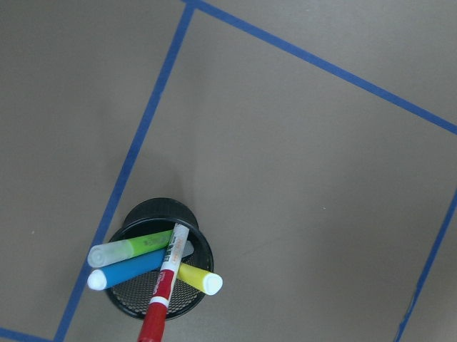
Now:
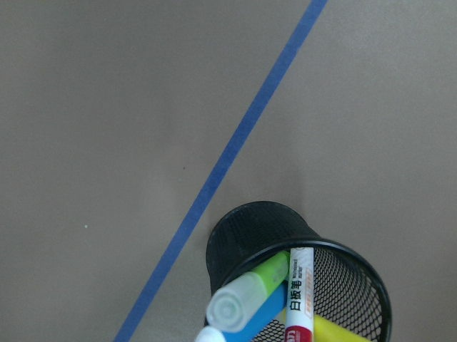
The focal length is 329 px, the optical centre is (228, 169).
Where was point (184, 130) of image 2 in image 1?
[94, 157]
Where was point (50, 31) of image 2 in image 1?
out of view
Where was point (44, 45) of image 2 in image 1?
out of view
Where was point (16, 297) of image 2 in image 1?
out of view
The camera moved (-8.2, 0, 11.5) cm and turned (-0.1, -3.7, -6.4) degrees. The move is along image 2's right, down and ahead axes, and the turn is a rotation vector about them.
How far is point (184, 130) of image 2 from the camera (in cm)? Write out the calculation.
Match in image 1: (94, 157)
Lens distortion: small
With the camera's turn undone = (94, 157) rotated by (0.1, 3.7, 6.4) degrees = (120, 143)
Parallax in x = 120 − 184 = -64 px
Pixels from centre = 120 − 228 = -108 px
Depth = (focal length × move right − pixels from centre × move ahead) / parallax = (329 × (-8.2) − (-108) × 11.5) / (-64) = (-2697.8 − (-1242)) / (-64) = -1455.8 / (-64) = 22.7 cm
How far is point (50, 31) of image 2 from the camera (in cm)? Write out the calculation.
Match in image 1: out of view, so can't triangulate
Depth by eye ≈ 21.4 cm
